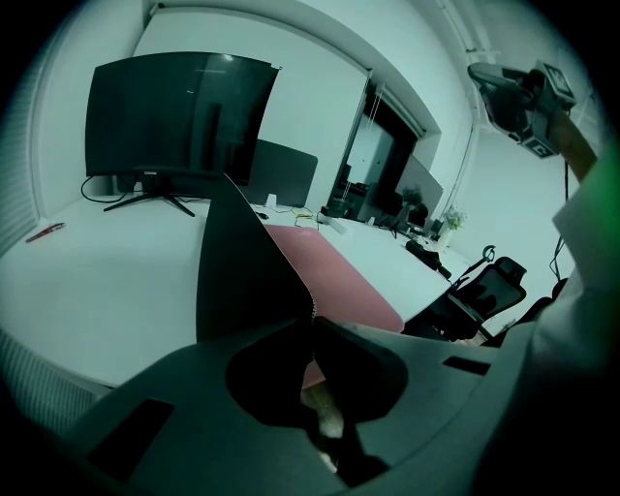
Q: From the viewpoint of this shot, is pixel 431,214 under 45 cm away?
A: no
Q: Roughly how far is pixel 414,230 from pixel 357,294 in the actual scene? Give it in cm.
A: about 130.2 cm
Q: What depth does the camera see pixel 414,230 at? Give it in cm.
A: about 120.2 cm
Q: Give an estimate of the distance between pixel 294,151 and pixel 378,257. Give it in cm.
A: about 51.9 cm
Q: What's the additional depth of pixel 380,217 compared with pixel 294,151? Give it in cm.
A: about 40.8 cm
